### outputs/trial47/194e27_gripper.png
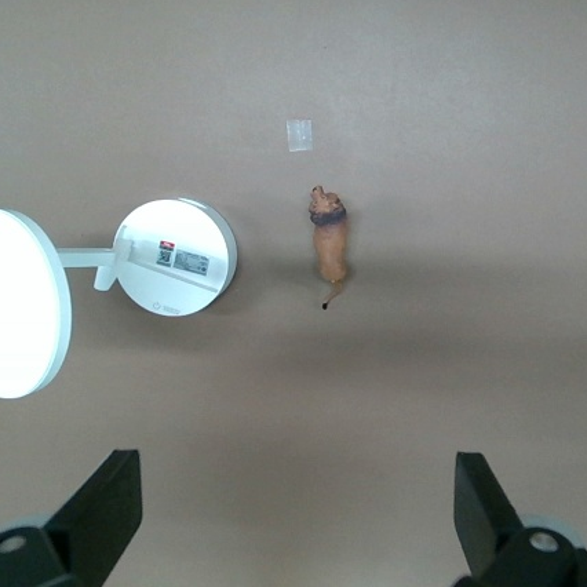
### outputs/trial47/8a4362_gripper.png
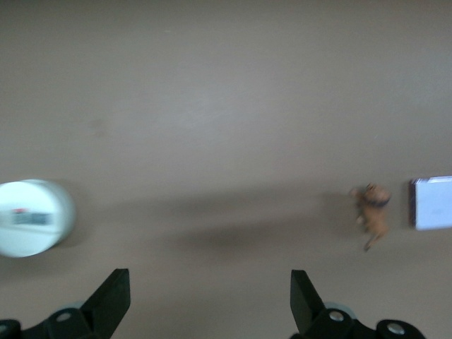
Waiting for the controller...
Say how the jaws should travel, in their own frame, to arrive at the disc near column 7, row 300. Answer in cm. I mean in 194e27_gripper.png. 19 cm to the left; 2 cm up; 17 cm forward.
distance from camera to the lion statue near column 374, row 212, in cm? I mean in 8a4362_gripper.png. 43 cm.
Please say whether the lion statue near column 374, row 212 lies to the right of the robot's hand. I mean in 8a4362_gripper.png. Yes.
